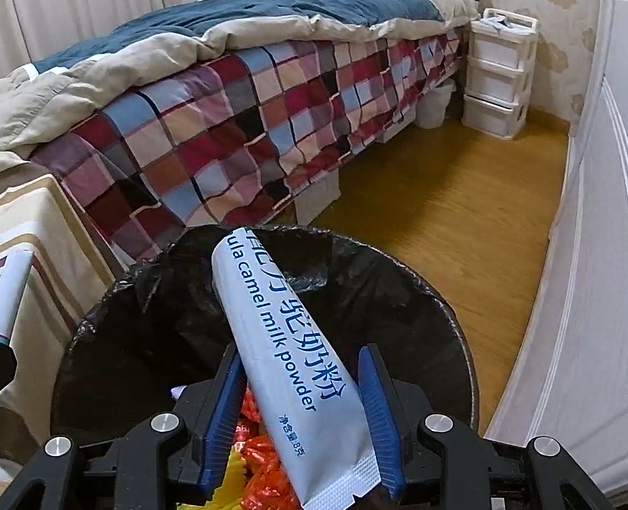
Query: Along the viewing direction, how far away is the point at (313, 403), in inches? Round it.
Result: 4
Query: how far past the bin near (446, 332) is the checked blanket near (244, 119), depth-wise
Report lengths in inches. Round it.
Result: 16
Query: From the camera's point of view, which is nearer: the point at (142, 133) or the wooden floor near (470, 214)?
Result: point at (142, 133)
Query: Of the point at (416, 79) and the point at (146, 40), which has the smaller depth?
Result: point at (146, 40)
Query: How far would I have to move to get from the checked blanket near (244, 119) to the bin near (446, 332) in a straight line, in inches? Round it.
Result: 21
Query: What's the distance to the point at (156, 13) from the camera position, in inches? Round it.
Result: 55
